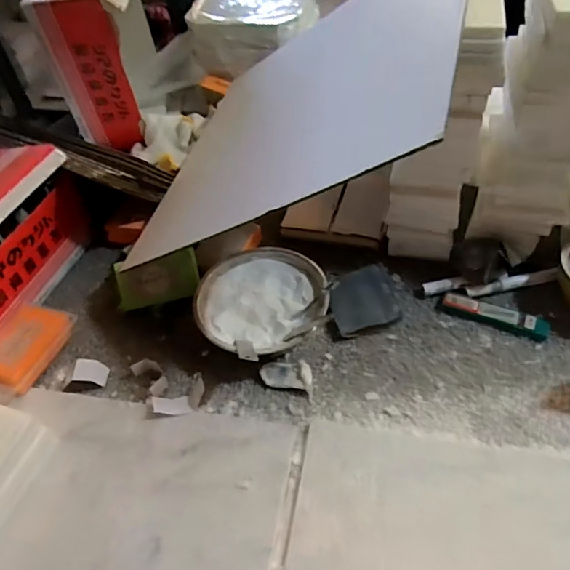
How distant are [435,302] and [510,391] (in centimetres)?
13.0

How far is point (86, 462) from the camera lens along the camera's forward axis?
472 millimetres

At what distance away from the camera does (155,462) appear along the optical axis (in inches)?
18.47

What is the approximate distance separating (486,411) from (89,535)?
38.4 centimetres

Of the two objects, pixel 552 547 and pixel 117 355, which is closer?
pixel 552 547

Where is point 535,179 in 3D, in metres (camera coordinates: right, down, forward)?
(0.269, -0.113, 0.532)

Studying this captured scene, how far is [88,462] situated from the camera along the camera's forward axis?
1.551ft

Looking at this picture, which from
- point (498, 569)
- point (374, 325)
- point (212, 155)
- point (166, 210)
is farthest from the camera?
point (212, 155)

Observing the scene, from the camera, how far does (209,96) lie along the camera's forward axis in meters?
0.87

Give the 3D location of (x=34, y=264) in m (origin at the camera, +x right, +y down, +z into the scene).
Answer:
(-0.303, -0.025, 0.600)

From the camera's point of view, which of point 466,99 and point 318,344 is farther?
point 318,344

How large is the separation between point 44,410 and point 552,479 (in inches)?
19.17

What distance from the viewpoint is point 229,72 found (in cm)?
88.9

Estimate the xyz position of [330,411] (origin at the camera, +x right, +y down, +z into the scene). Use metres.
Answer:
(0.046, 0.128, 0.502)

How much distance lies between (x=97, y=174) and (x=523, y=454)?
1.742 ft

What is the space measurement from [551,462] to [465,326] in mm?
169

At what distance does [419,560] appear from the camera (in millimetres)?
399

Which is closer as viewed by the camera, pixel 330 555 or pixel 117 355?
pixel 330 555

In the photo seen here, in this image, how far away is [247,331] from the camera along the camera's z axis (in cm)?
54.1

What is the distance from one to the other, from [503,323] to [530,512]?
0.670ft

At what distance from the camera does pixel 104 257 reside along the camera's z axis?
679mm

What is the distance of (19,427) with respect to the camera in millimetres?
453

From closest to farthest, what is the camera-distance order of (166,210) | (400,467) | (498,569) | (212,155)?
(498,569) < (400,467) < (166,210) < (212,155)
